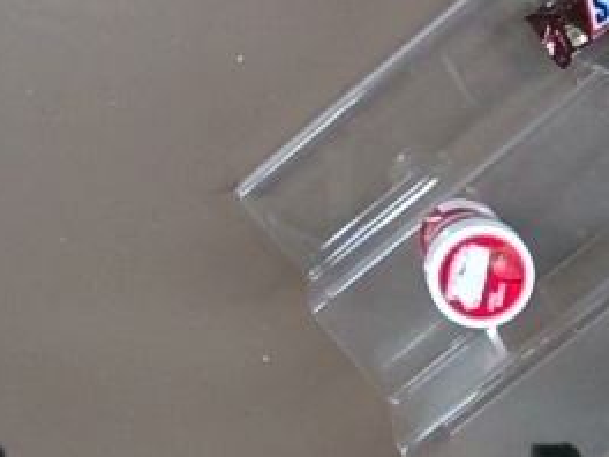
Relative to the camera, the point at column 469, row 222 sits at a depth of 42.3 cm.
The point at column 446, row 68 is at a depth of 59.0 cm.
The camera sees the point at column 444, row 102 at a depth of 59.5 cm.
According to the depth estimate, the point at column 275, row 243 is 62.6 cm from the camera.
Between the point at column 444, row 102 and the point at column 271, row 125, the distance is 11.5 cm.
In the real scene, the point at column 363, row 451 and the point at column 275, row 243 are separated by 15.9 cm, point to point.
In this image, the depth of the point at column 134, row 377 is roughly 65.4 cm.
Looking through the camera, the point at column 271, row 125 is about 60.9 cm away.
